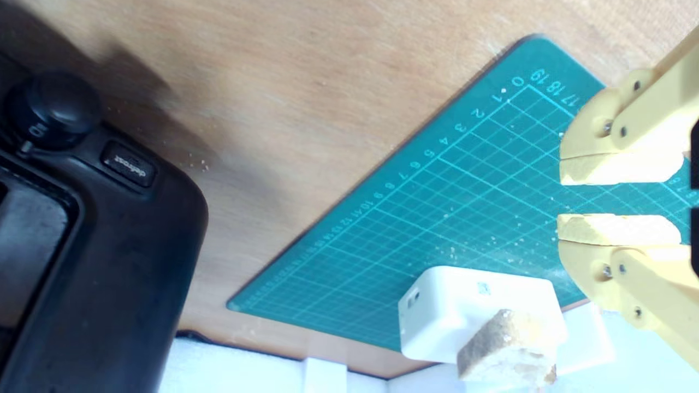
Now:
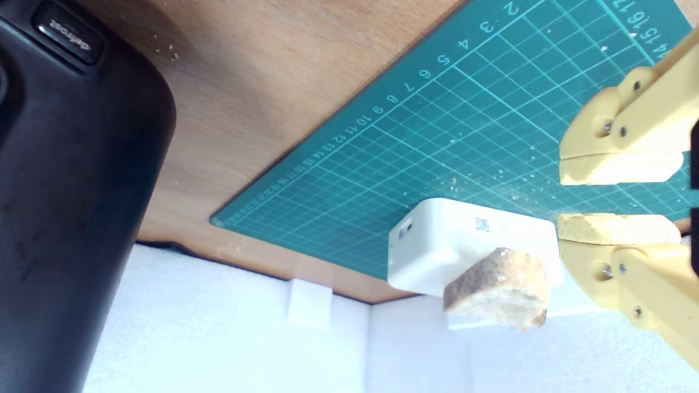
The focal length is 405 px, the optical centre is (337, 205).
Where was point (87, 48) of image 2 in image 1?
[144, 174]
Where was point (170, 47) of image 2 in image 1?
[202, 161]
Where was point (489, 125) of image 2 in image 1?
[475, 200]
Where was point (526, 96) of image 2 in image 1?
[503, 175]
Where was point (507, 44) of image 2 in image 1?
[479, 138]
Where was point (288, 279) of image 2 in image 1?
[302, 359]
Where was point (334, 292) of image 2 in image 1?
[349, 369]
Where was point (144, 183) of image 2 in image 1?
[187, 278]
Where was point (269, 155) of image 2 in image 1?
[284, 240]
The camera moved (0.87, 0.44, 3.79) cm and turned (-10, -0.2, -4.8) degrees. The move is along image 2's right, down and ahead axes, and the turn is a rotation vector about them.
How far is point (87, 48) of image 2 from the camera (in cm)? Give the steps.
In image 1: (144, 174)
Lens distortion: small
Corrected for the turn = (144, 174) rotated by (10, 0.2, 4.8) degrees = (146, 85)
Shift in x = 146 − 87 = 59 px
Pixels from centre = 146 − 337 = -191 px
Depth = (focal length × move right − pixels from centre × move ahead) / shift = (405 × 0.87 − (-191) × 3.79) / 59 = (352.35 − (-723.89)) / 59 = 1076.24 / 59 = 18.2 cm
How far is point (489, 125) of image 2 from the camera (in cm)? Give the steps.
In image 1: (475, 200)
Lens distortion: small
Corrected for the turn = (475, 200) rotated by (10, 0.2, 4.8) degrees = (482, 140)
Shift in y = 140 − 125 = 15 px
Pixels from centre = 140 − 205 = -65 px
Depth = (focal length × move down − pixels from centre × move ahead) / shift = (405 × 0.44 − (-65) × 3.79) / 15 = (178.2 − (-246.35)) / 15 = 424.55 / 15 = 28.3 cm
